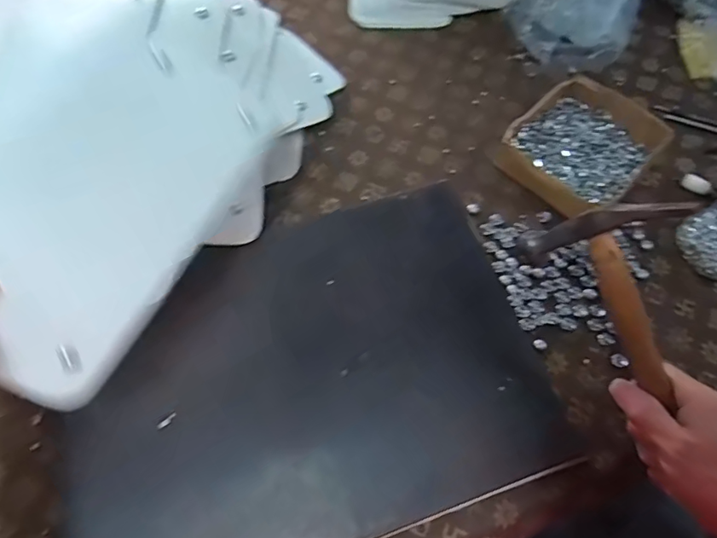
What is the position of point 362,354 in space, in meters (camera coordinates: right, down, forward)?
(0.004, 0.075, 0.453)

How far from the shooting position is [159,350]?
1.516 feet

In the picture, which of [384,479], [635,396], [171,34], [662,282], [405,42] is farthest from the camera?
[405,42]

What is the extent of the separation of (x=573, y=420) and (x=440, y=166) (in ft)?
0.941

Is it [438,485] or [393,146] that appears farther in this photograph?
[393,146]

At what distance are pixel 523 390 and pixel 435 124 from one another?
0.303 m

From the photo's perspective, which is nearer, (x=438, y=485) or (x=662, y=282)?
(x=438, y=485)

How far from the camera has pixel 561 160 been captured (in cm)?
52.6

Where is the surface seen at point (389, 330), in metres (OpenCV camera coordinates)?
(0.028, 0.055, 0.457)

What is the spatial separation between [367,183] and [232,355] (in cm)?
22.1

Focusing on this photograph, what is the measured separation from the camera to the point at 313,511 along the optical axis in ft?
1.317

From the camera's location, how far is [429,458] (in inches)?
16.44

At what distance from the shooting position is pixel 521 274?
0.484 metres

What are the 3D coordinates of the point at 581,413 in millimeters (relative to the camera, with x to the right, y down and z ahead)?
(193, 125, 427)

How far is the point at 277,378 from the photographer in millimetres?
449

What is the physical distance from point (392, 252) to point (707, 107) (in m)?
0.396

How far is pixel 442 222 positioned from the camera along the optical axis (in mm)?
522

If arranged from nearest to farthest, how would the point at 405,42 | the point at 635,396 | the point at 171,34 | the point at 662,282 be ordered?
1. the point at 635,396
2. the point at 662,282
3. the point at 171,34
4. the point at 405,42

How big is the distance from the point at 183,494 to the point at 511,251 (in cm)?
35.4

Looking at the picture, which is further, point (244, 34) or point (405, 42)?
point (405, 42)

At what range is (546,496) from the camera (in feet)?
1.311

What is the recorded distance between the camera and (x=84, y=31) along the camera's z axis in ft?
1.722

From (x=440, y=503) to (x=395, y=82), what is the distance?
1.468ft
